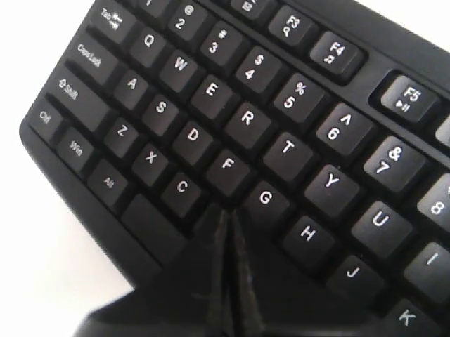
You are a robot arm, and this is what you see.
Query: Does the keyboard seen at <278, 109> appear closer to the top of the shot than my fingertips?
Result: Yes.
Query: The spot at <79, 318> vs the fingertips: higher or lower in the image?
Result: In the image, the spot at <79, 318> appears lower than the fingertips.
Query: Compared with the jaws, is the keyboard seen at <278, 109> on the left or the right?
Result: Pretty sure it's right.
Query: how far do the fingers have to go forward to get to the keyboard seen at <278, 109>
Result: Close to 0.024 m.
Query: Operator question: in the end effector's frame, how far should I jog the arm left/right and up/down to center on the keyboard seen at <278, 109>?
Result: It's 0.019 m right and 0.045 m up.
